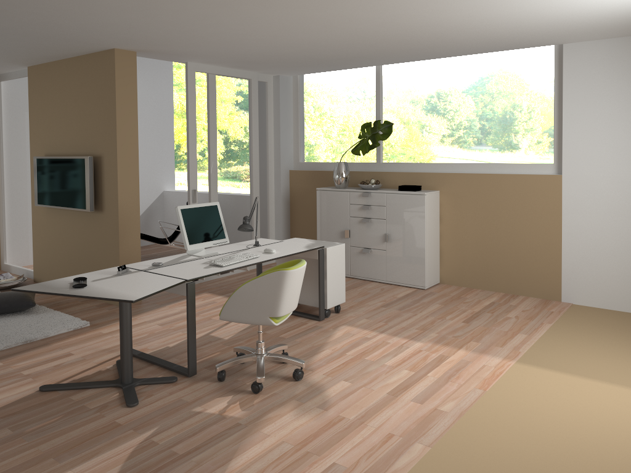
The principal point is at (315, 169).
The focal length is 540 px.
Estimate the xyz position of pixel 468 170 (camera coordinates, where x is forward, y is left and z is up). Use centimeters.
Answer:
(621, -175, -2)

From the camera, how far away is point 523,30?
15.8ft

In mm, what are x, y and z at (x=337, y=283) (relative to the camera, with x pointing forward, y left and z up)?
(5163, -214, -1087)

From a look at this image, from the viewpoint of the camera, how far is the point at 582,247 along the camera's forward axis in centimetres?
543

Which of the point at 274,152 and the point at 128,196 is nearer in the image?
the point at 128,196

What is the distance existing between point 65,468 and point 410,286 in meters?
4.19

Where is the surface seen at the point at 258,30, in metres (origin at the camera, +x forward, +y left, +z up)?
(4.71, 0.50, 1.21)

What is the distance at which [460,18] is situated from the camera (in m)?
4.36

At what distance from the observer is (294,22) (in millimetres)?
4431

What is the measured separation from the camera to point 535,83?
18.9 feet

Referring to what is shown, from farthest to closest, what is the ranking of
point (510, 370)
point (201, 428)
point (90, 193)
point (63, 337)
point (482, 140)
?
point (482, 140) → point (90, 193) → point (63, 337) → point (510, 370) → point (201, 428)

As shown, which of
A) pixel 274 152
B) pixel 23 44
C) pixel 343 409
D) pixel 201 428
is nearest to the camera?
pixel 201 428

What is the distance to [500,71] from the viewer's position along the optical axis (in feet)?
19.6

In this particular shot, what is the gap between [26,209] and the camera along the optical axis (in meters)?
6.88

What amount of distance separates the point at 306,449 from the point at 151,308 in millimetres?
3075

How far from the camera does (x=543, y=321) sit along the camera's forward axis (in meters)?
4.95

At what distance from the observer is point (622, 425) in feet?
10.1

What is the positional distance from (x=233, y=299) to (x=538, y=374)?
7.17ft

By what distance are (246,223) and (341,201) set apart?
227 centimetres

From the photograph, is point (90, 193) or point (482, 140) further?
point (482, 140)

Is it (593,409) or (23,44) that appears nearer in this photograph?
(593,409)

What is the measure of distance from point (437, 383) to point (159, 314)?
2.85m

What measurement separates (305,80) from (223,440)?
5.40 metres
